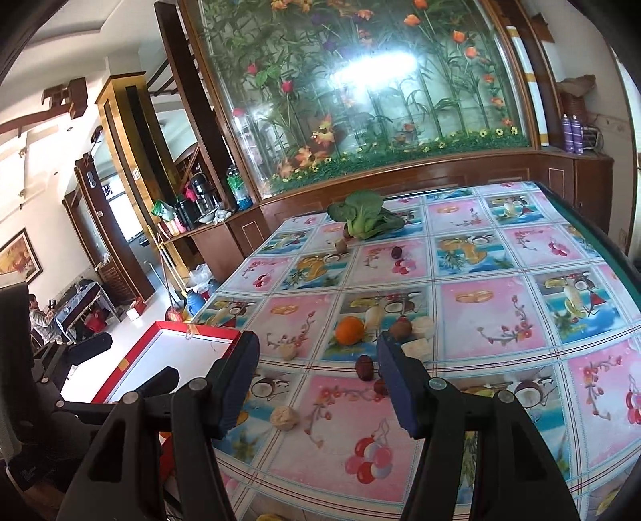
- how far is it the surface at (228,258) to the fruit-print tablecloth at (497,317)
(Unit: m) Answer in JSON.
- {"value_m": 1.634}
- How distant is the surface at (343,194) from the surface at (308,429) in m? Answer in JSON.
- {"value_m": 1.243}
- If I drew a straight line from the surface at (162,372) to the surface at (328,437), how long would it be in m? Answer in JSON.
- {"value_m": 0.150}
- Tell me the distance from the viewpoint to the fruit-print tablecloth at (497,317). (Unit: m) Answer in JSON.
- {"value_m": 0.221}
